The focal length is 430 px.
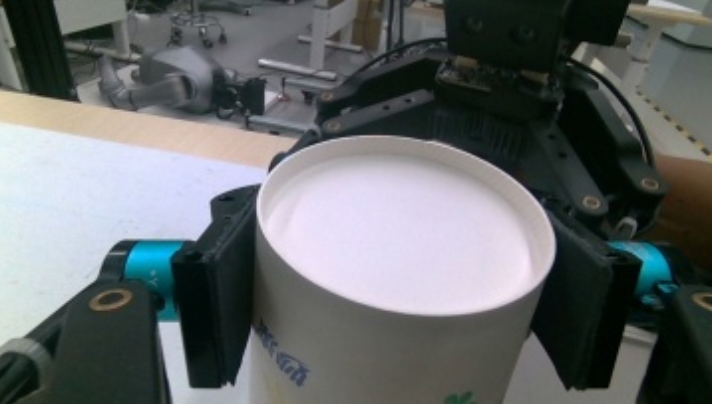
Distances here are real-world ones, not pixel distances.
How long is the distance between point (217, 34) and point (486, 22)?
10.787 feet

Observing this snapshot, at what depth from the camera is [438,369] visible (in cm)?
6.9

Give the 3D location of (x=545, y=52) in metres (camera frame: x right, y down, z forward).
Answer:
(0.065, -0.051, 0.151)

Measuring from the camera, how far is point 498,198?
9.3cm

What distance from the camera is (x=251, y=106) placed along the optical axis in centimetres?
187.8

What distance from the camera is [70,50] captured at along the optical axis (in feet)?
7.956

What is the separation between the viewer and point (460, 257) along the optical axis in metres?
0.078

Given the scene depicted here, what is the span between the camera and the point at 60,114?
20.11 inches

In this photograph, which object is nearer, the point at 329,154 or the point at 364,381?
the point at 364,381

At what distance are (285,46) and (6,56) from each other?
1.730 metres

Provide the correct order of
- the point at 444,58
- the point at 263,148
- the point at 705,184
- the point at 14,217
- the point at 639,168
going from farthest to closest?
the point at 263,148 → the point at 14,217 → the point at 705,184 → the point at 444,58 → the point at 639,168

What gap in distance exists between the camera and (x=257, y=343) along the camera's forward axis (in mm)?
86

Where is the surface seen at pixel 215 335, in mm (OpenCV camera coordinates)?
(-24, 23, 74)

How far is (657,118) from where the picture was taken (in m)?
2.935

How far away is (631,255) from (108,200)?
0.392m

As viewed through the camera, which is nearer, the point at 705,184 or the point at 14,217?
the point at 705,184

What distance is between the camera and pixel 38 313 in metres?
0.261

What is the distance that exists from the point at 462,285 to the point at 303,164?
0.043m

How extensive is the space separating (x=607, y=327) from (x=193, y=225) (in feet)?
1.085

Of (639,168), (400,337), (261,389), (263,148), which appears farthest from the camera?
(263,148)

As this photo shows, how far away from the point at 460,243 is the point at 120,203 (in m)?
0.358

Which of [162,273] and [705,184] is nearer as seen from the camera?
[162,273]

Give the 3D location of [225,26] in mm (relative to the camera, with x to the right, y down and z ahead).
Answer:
(-1032, -1382, 3410)
